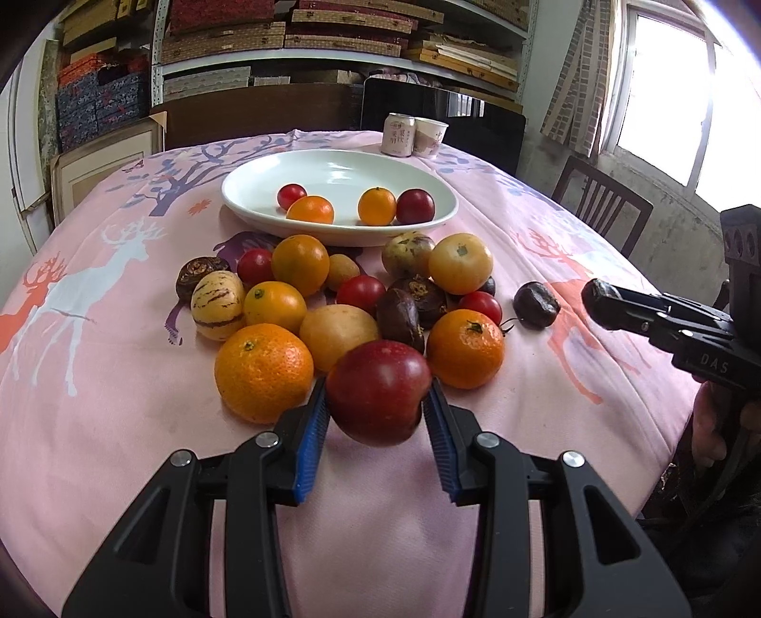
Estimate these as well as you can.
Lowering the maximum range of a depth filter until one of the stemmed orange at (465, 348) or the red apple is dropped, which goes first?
the stemmed orange
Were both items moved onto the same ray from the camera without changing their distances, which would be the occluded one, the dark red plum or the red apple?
the dark red plum
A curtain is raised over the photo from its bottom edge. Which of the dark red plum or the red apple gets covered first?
the red apple
